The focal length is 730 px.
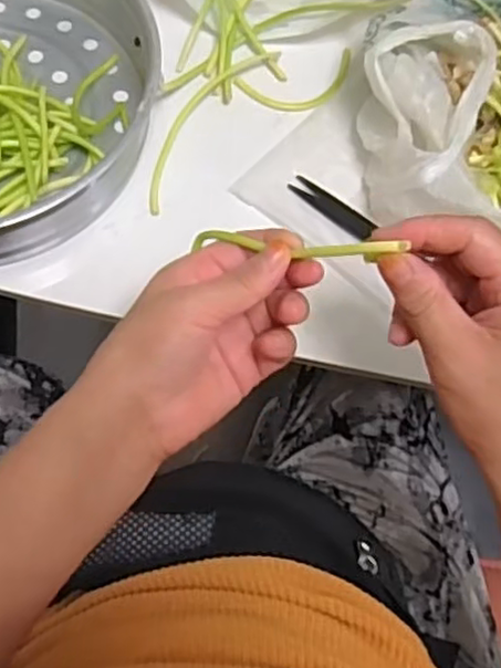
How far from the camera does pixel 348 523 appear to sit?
477 millimetres

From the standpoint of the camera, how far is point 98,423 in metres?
0.313

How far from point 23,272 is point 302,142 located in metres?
0.220

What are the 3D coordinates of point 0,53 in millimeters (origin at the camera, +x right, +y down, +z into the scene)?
(-187, -210, 525)

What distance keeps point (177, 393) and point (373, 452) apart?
343 mm

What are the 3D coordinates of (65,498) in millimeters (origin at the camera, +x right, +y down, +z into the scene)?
(-80, 70, 315)

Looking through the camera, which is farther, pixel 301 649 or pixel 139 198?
pixel 139 198

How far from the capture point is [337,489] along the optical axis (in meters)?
0.606

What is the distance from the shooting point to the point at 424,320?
32.1 cm

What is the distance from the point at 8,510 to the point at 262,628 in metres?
0.136

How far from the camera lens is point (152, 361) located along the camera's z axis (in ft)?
1.037

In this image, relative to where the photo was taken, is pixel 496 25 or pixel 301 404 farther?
pixel 301 404

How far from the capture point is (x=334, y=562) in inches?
16.82

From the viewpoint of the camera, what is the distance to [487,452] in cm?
32.6

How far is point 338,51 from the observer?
0.554 meters

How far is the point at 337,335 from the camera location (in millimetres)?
464

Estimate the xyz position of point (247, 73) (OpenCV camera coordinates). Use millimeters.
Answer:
(-3, -196, 540)

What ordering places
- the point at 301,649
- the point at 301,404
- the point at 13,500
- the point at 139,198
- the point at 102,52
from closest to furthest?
the point at 13,500 → the point at 301,649 → the point at 139,198 → the point at 102,52 → the point at 301,404

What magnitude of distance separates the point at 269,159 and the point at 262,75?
3.06 inches

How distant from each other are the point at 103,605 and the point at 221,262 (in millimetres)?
188

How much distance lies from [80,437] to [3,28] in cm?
38.0

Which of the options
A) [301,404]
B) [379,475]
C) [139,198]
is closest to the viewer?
[139,198]

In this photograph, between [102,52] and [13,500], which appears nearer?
[13,500]
